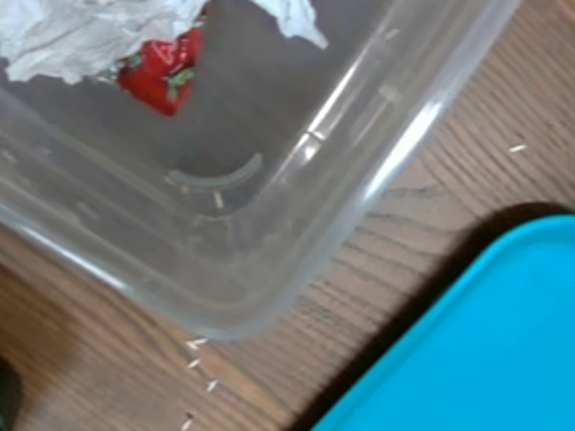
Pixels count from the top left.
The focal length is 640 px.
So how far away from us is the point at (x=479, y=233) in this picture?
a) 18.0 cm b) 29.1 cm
b) 29.1 cm
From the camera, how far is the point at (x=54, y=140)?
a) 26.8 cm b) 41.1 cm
a) 26.8 cm
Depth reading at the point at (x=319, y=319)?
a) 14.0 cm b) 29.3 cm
b) 29.3 cm
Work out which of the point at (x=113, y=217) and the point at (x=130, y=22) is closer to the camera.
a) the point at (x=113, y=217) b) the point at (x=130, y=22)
b) the point at (x=130, y=22)
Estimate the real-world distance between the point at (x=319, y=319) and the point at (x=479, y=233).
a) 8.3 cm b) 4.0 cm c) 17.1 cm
a) 8.3 cm
